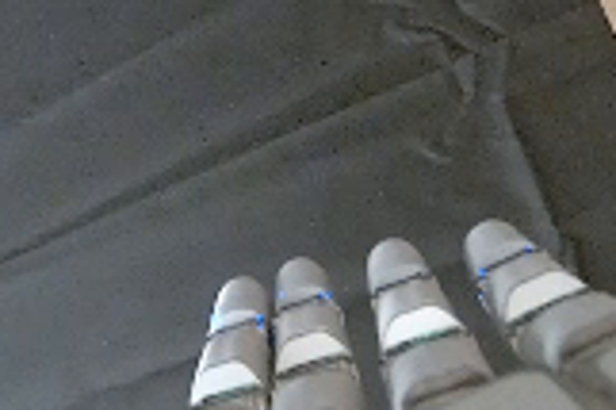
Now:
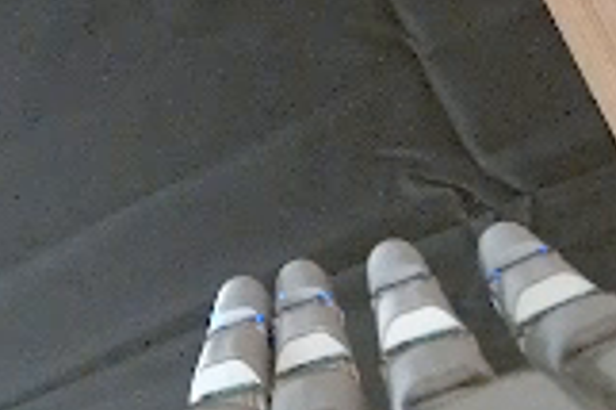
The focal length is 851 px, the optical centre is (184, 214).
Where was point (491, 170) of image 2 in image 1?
[473, 15]
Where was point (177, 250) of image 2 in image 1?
[177, 100]
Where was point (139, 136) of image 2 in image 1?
out of view
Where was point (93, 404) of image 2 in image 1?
[101, 246]
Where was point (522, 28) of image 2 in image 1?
out of view
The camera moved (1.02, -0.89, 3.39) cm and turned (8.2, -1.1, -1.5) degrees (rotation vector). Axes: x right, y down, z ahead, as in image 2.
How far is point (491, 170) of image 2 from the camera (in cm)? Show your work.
Same point in image 1: (473, 15)
Lens distortion: small, but non-square pixels can throw off triangulation
Depth ≈ 50.2 cm
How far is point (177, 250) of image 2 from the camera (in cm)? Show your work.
Same point in image 1: (177, 100)
Lens distortion: small, but non-square pixels can throw off triangulation
Depth ≈ 54.2 cm
